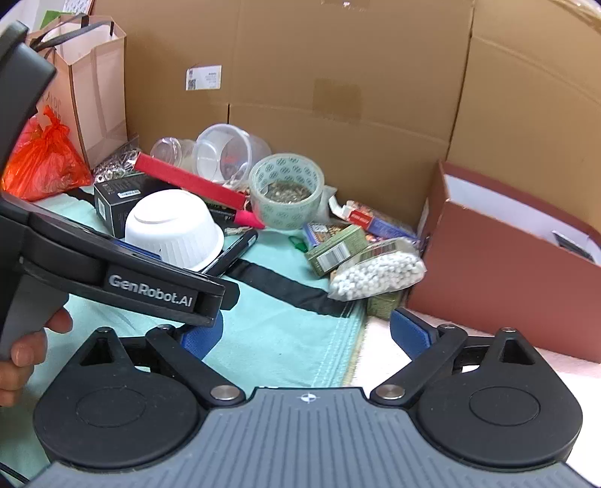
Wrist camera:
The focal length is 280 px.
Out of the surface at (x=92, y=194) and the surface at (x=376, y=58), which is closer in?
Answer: surface at (x=376, y=58)
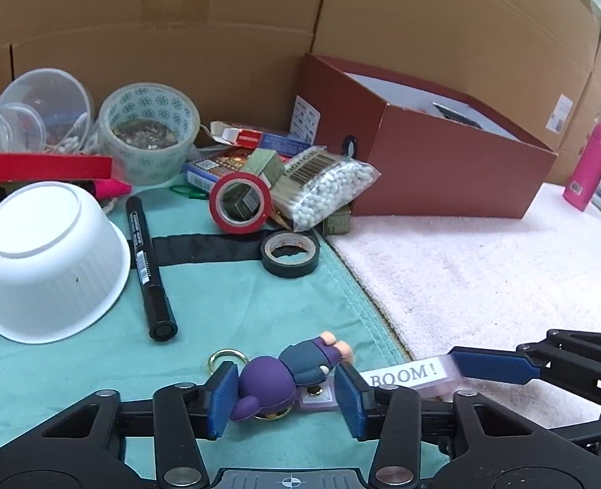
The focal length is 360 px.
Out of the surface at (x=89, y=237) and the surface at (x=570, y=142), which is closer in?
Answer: surface at (x=89, y=237)
